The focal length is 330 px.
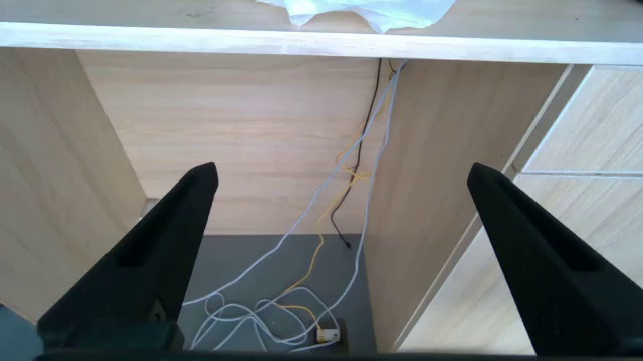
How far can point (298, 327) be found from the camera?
101.1 cm

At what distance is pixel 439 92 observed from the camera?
1.820ft

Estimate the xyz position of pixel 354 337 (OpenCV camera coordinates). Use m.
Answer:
(0.111, 0.440, 1.004)

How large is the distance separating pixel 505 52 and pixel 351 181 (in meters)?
0.736

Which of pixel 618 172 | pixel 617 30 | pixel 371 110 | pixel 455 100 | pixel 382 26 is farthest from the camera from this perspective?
pixel 371 110

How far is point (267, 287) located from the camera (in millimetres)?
1082

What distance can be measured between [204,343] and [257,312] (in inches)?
6.75

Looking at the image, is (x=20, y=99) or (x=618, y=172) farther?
(x=20, y=99)

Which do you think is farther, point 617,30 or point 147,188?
point 147,188

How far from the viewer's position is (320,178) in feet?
3.332

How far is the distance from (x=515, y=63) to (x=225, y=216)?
95.9cm

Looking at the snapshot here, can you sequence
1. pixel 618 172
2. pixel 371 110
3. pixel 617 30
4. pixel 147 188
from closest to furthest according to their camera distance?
pixel 617 30 < pixel 618 172 < pixel 371 110 < pixel 147 188

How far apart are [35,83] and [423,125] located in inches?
28.49

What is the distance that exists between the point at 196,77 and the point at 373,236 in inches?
25.59

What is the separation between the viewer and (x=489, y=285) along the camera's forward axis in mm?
557

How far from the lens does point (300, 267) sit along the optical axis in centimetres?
112.2

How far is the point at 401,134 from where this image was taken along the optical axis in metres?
0.744

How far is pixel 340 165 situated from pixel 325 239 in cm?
32.9

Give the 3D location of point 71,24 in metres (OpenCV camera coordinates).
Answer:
(-0.189, -0.129, 0.257)

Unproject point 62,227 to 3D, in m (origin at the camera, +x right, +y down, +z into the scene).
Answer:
(-0.523, 0.074, 0.691)

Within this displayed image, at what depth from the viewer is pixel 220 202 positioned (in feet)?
3.517

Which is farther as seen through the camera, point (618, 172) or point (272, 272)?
point (272, 272)

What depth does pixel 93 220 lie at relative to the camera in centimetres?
78.7
